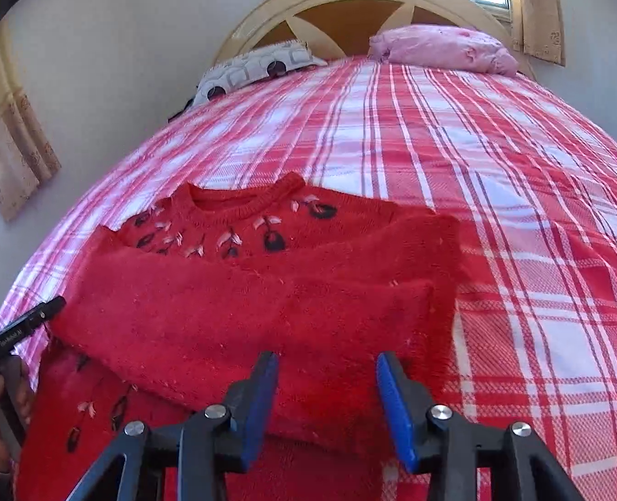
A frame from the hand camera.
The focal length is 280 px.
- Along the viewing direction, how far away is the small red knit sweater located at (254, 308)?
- 174mm.
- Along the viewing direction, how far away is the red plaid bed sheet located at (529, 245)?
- 180mm.
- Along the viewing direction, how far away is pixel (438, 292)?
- 152mm.
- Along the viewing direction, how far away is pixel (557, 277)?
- 152mm.
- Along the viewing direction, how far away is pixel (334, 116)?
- 470mm.
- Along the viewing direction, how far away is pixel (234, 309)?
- 178mm.
